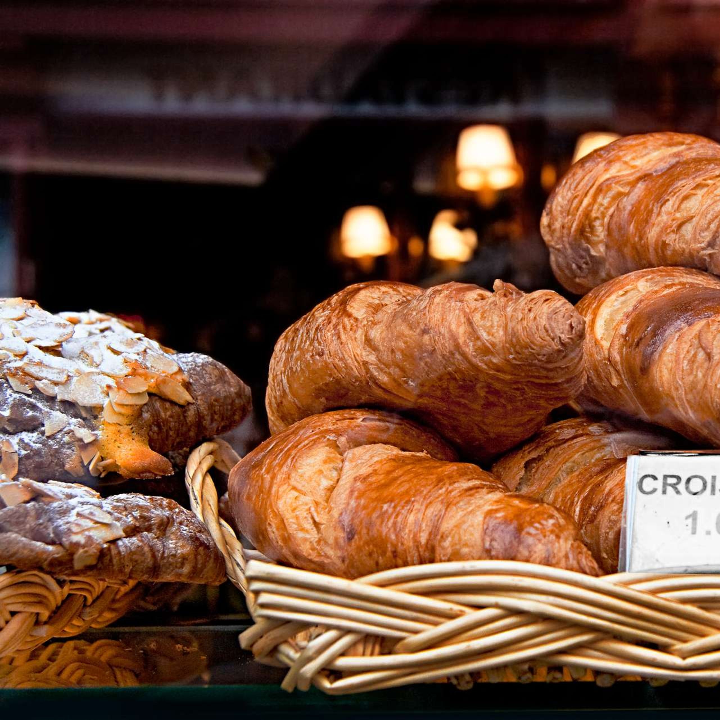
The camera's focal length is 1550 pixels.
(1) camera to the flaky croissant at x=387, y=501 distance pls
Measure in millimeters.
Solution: ~593mm.
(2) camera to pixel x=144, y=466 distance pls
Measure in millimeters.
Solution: ~708mm.
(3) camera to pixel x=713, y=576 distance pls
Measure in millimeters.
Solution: ~567mm.
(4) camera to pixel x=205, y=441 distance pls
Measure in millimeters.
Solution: ~769mm.
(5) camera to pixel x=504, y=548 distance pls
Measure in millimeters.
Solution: ~572mm.
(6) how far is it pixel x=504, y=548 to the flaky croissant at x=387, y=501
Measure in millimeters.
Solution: ~52mm.
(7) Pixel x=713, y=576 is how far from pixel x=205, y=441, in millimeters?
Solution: ~309mm.
